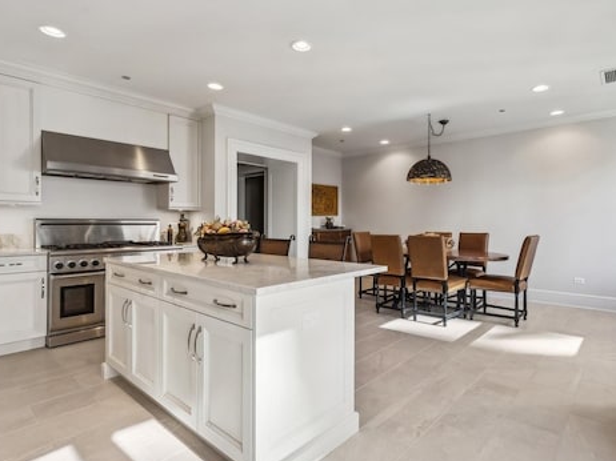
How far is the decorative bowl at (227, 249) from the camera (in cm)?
229.1
